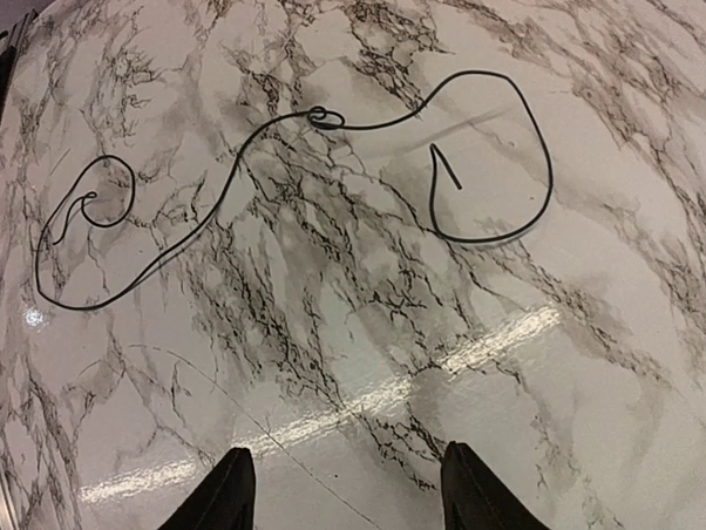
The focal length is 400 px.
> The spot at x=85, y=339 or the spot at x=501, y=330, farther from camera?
The spot at x=85, y=339
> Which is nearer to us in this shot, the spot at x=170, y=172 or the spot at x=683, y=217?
The spot at x=683, y=217
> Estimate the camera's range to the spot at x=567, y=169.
About 19.3 cm
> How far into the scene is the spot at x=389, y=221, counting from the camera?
About 20.3 cm
